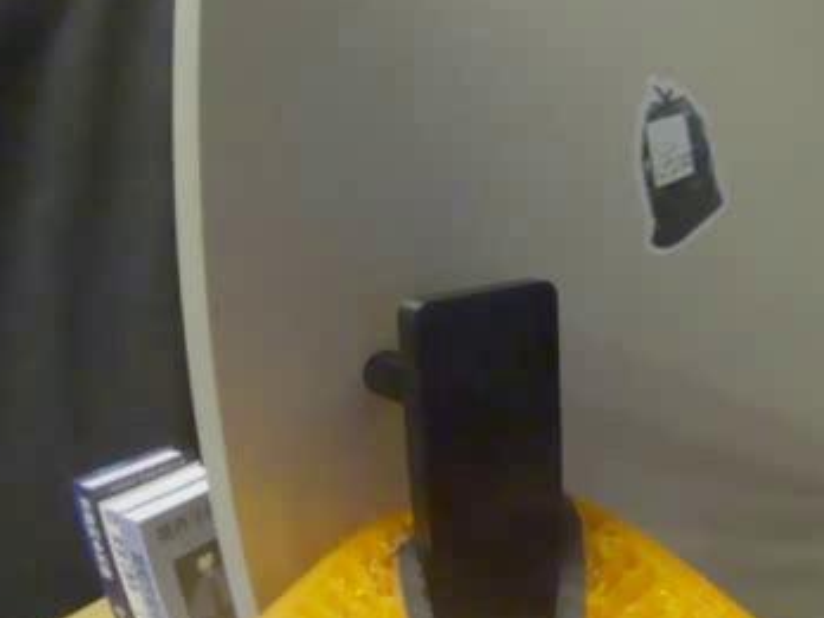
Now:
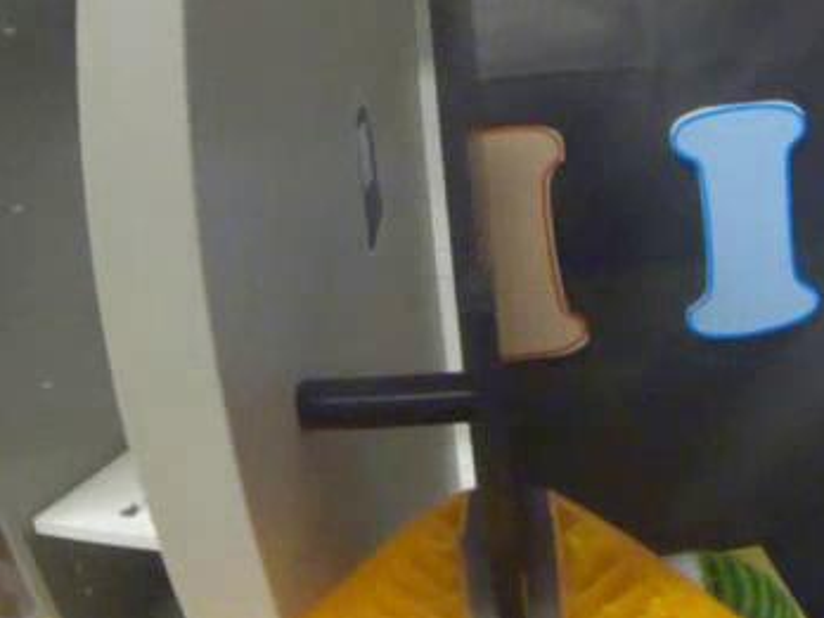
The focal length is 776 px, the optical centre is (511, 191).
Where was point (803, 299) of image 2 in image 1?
out of view
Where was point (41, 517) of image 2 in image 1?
hidden
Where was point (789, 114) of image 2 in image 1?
out of view
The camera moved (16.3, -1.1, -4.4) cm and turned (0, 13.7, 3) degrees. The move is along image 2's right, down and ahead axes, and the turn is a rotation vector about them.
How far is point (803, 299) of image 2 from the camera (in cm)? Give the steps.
Same point in image 1: out of view, so can't triangulate
Depth by eye ≈ 90.2 cm
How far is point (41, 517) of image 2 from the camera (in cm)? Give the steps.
Same point in image 1: hidden, so can't triangulate
Depth by eye ≈ 46.6 cm
